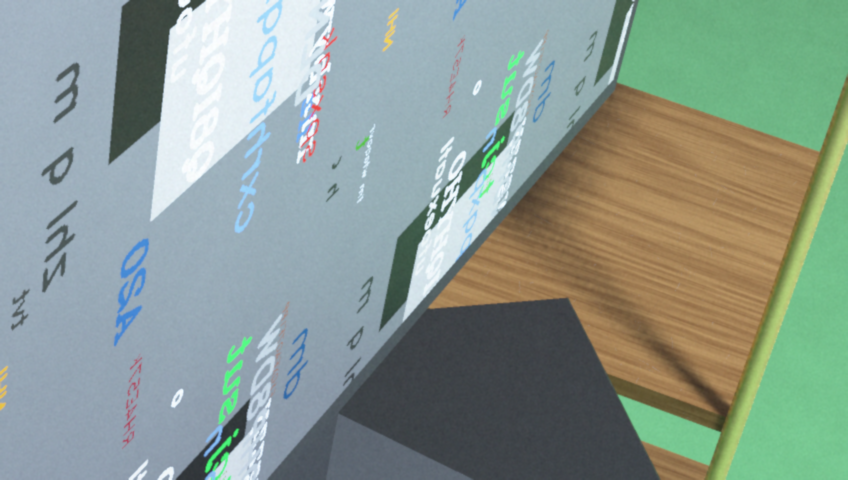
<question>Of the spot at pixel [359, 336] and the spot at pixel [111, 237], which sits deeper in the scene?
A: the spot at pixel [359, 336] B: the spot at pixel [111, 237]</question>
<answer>A</answer>
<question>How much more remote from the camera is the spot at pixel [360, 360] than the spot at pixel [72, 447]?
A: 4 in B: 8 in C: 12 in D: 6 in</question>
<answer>B</answer>
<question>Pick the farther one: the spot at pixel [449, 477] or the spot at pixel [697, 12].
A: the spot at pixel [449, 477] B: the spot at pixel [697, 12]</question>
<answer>B</answer>
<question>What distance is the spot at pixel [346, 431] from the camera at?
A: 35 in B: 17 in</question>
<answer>A</answer>
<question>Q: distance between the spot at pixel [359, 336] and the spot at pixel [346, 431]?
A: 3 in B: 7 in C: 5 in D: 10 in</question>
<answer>B</answer>
